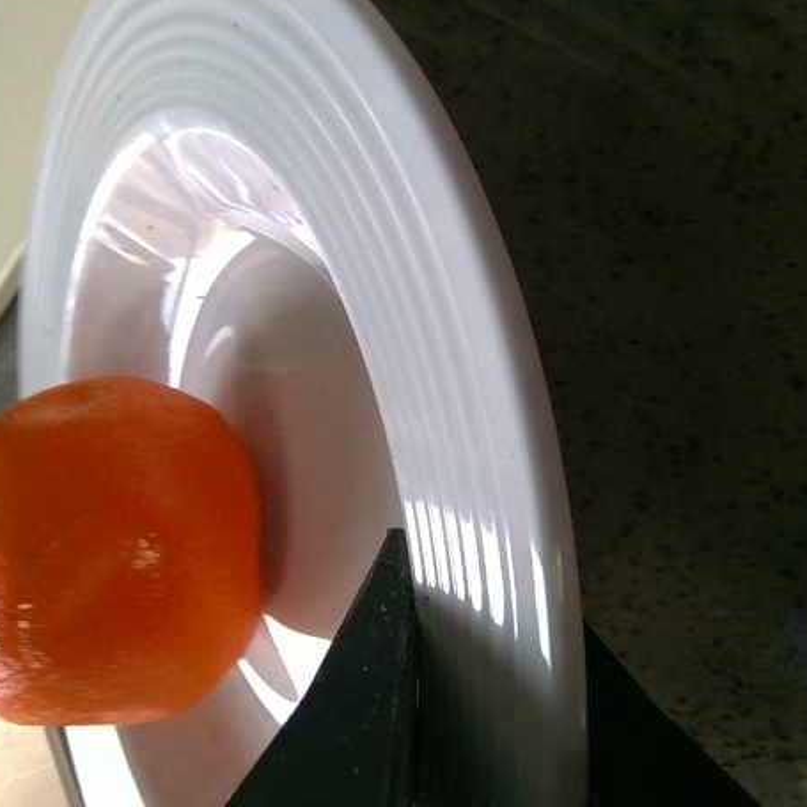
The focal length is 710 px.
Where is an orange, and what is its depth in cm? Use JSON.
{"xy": [110, 488], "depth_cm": 13.0}
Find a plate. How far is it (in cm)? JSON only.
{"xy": [265, 235], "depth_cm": 14.2}
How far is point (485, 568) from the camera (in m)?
0.069
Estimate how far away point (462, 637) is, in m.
0.074
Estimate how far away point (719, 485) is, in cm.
11.3
